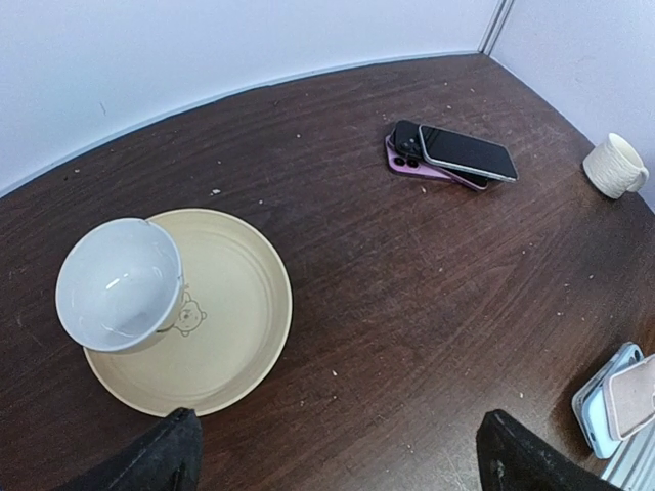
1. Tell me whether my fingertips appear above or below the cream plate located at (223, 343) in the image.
below
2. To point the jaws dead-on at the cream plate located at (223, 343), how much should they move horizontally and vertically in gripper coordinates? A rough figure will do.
left: 10 cm, down: 10 cm
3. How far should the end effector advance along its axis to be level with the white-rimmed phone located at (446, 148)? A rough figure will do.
38 cm
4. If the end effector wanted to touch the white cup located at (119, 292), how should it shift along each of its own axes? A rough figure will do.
left: 20 cm, down: 5 cm, forward: 17 cm
